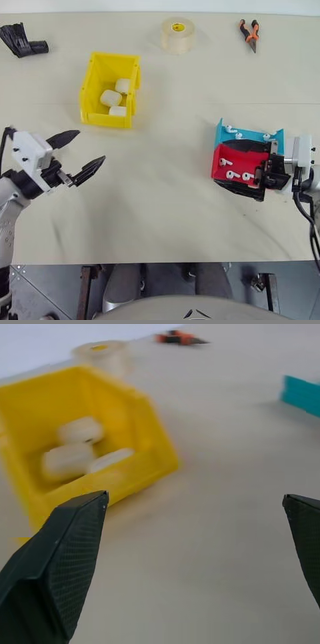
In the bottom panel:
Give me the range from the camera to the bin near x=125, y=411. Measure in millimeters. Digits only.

246

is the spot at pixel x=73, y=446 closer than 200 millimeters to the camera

No

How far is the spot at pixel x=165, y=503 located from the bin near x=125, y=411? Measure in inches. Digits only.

3.7

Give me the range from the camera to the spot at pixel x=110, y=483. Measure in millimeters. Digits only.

203

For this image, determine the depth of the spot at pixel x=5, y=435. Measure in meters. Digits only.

0.206

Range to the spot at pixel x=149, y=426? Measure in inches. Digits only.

8.7

